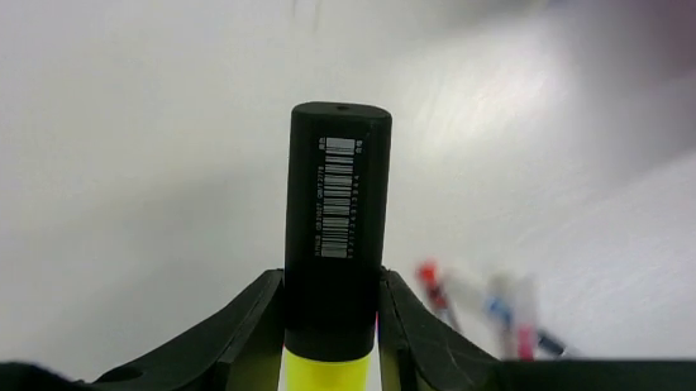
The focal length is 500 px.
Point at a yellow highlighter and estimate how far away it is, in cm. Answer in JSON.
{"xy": [338, 141], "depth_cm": 11.8}
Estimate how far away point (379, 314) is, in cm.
12.5
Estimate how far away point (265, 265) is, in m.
0.300
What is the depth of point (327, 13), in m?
0.283
